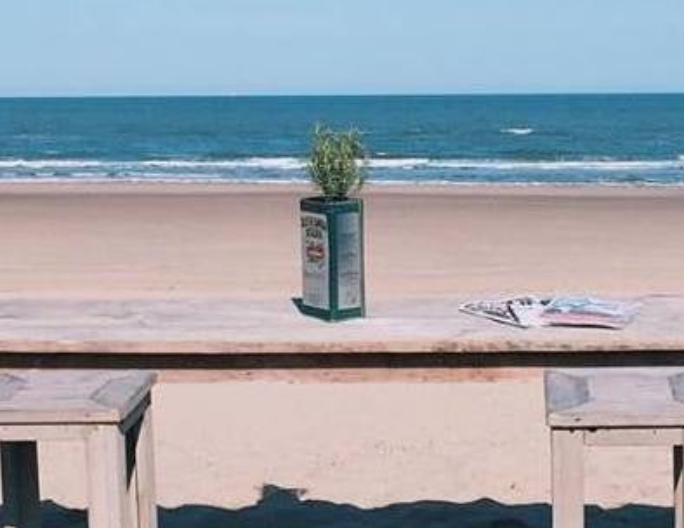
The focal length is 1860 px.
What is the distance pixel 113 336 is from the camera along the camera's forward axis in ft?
18.3

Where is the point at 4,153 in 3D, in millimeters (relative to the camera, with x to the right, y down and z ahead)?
(-10569, -3444, 58335)

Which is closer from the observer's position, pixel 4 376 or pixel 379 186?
pixel 4 376

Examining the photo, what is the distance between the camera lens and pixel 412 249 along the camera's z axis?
20941 mm

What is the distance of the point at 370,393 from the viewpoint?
9.62 meters

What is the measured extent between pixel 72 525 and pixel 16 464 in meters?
1.68

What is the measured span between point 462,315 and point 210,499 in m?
2.02

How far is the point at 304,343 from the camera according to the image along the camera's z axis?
5.48 meters

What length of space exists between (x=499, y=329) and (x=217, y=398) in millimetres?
4061

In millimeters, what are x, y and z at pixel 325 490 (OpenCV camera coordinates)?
(-68, 940, 7675)

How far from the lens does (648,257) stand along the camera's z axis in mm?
20182

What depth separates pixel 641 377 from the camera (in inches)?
210

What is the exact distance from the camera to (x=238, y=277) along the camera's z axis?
1774 centimetres

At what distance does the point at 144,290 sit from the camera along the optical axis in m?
16.5

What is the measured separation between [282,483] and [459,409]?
1.67 metres

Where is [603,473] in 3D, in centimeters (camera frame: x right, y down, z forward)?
(111, 89, 787)

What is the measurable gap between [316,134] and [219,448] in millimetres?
2733

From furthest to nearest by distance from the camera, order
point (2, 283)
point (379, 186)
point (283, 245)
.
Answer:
1. point (379, 186)
2. point (283, 245)
3. point (2, 283)

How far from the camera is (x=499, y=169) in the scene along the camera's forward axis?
4536 centimetres

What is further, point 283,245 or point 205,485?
point 283,245

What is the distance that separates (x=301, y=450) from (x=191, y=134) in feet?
212

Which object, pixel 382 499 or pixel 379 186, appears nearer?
pixel 382 499

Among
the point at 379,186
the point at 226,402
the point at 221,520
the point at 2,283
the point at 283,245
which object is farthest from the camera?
the point at 379,186
